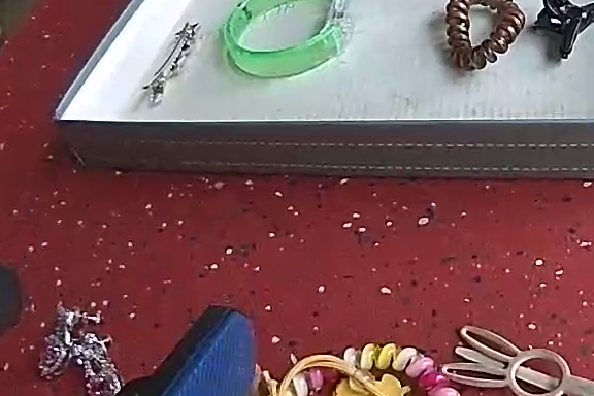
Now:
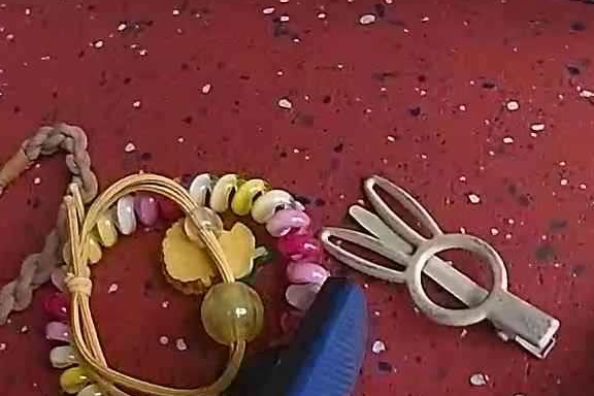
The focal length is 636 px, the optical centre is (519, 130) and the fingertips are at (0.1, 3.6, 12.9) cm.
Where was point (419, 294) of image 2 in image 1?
[517, 390]
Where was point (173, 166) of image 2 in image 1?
[317, 347]
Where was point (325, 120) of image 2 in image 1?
[417, 297]
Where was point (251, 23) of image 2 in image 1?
[337, 236]
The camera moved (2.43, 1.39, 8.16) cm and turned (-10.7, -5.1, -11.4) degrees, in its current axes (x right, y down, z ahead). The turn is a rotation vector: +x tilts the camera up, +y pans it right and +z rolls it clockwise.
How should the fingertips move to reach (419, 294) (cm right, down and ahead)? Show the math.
Same point in image 1: (517, 390)
Lens distortion: large, but it has little effect on this depth
Without the rotation = (517, 390) rotated by (10.7, 5.1, 11.4) degrees = (535, 261)
Shift in x = 535 - 419 = 116 px
Pixels from centre = 535 - 519 = 16 px
Depth = (focal length · move right - pixels from centre · move ahead) / shift = (636 · 2.43 - 16 · 8.16) / 116 = (1545.48 - 130.56) / 116 = 1414.92 / 116 = 12.2 cm
Right of the camera = (x - centre x) · depth / focal length = (419 - 519) · 12.2 / 636 = -1.9 cm
Down from the camera = (y - centre y) · depth / focal length = (294 - 130) · 12.2 / 636 = 3.1 cm
From the fingertips = (right, down, depth) - fingertips = (-1.9, 3.1, 12.2) - (0.1, 3.6, 12.9) = (-2.0, -0.5, -0.7) cm
Between the fingers? maybe
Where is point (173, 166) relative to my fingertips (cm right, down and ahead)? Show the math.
Same point in image 1: (317, 347)
Lens distortion: too large to triangulate
Depth ≈ 14.3 cm
Right of the camera ≈ -8.7 cm
Down from the camera ≈ 0.9 cm
From the fingertips = (right, down, depth) - fingertips = (-8.7, 0.9, 14.3) - (0.1, 3.6, 12.9) = (-8.8, -2.7, 1.4) cm
Between the fingers? no
